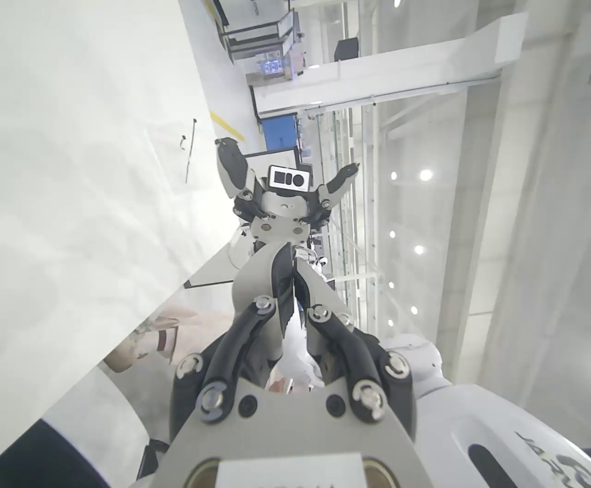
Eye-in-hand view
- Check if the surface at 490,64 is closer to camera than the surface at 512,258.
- Yep
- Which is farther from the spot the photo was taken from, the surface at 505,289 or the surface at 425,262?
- The surface at 425,262, I'd say.
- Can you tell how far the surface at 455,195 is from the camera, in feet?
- Its depth is about 10.2 ft.
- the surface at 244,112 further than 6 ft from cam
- Yep
